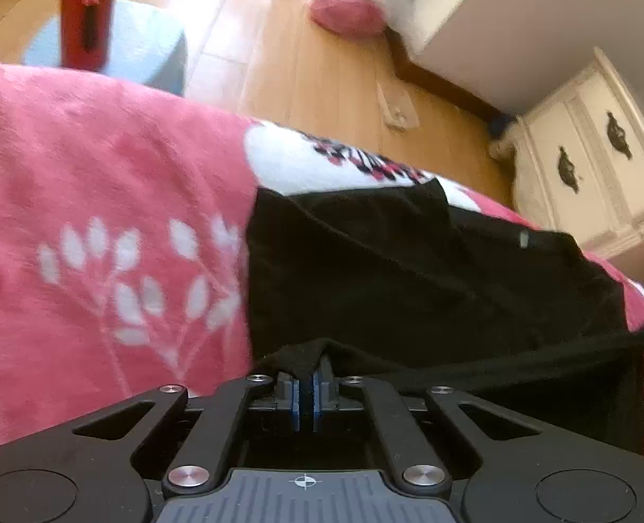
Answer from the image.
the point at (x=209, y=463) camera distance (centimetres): 6
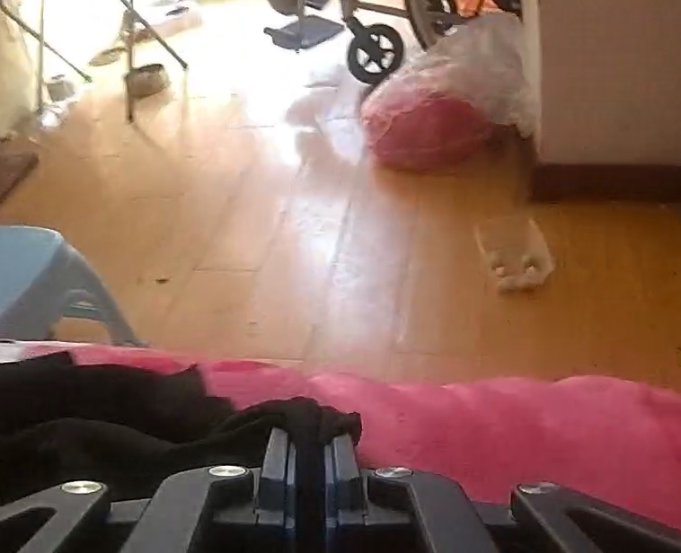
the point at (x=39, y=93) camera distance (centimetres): 191
